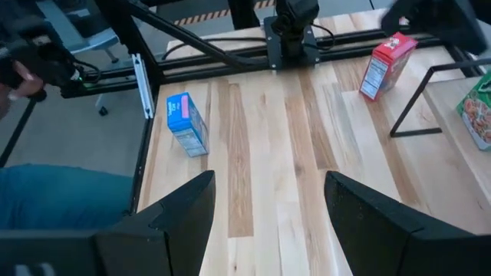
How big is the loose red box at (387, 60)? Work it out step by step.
Real span: about 13.8 cm
Edges: (367, 97), (402, 34)
Apparent span = sqrt((402 - 367)^2 + (97 - 34)^2) = 72 px
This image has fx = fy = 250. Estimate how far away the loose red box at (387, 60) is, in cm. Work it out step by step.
Depth = focal length * real span / apparent span = 250 * 13.8 / 72 = 47.9 cm
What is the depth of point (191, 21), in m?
2.168
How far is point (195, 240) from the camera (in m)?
0.078
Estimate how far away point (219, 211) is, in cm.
47.4
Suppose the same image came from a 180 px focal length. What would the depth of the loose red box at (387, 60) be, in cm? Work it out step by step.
Depth = focal length * real span / apparent span = 180 * 13.8 / 72 = 34.5 cm
